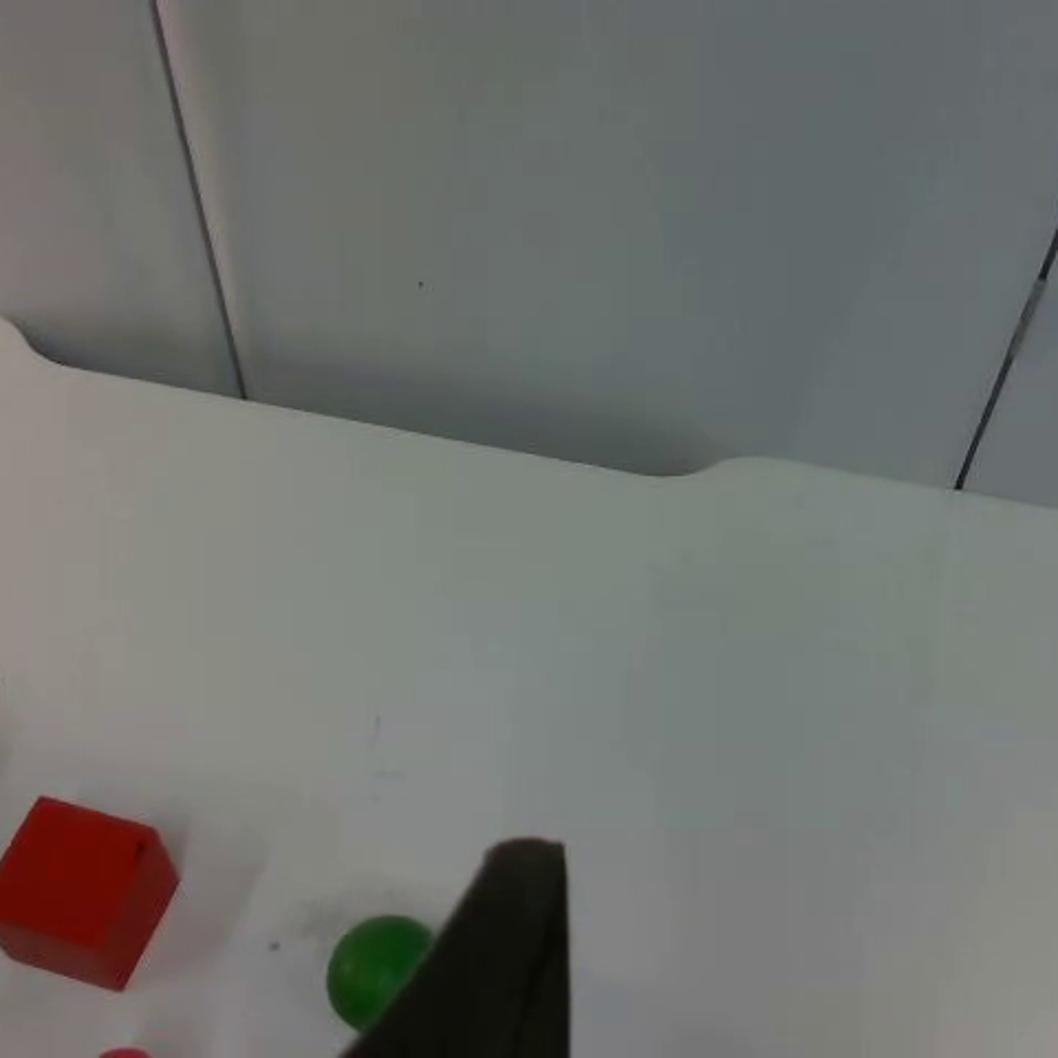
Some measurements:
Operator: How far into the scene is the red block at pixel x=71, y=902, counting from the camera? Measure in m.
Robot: Roughly 0.50 m.
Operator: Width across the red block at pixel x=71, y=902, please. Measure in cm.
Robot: Roughly 6 cm.
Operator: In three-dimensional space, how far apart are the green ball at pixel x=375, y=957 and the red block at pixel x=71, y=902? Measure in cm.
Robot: Roughly 11 cm.
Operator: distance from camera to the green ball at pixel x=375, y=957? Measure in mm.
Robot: Roughly 504 mm.
